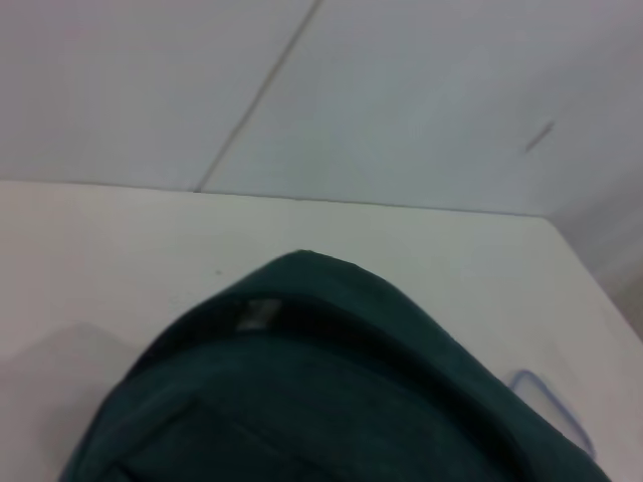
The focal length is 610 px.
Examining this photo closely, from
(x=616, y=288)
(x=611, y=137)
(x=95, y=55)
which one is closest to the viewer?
(x=95, y=55)

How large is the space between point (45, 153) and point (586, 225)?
32.35 inches

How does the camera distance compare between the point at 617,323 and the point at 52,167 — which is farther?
the point at 617,323

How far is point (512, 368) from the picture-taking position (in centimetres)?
61.1

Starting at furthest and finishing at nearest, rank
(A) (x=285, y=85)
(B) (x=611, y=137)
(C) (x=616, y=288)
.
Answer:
1. (C) (x=616, y=288)
2. (B) (x=611, y=137)
3. (A) (x=285, y=85)

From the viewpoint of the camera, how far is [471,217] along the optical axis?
0.77 meters

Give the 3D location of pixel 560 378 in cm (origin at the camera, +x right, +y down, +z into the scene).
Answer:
(25.9, 14.2, 65.3)

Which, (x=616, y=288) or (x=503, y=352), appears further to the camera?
(x=616, y=288)

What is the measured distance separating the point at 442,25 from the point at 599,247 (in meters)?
0.77

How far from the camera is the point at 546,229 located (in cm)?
90.0

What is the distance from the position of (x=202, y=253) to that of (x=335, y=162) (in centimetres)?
15.6

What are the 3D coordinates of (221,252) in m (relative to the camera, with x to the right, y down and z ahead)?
(-0.071, 0.007, 0.469)

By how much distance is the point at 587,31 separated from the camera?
526 millimetres

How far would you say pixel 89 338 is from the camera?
35.8 cm

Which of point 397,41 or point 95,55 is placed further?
point 397,41

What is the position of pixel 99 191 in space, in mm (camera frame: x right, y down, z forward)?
(-152, -37, 436)

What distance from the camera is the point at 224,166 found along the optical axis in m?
0.48

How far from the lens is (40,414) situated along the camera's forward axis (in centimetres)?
31.4

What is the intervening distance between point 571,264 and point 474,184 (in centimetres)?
27.7

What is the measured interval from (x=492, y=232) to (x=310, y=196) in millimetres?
313

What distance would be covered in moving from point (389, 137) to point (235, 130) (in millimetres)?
153

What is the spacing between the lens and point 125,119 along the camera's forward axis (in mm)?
400

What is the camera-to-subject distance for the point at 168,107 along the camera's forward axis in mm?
406
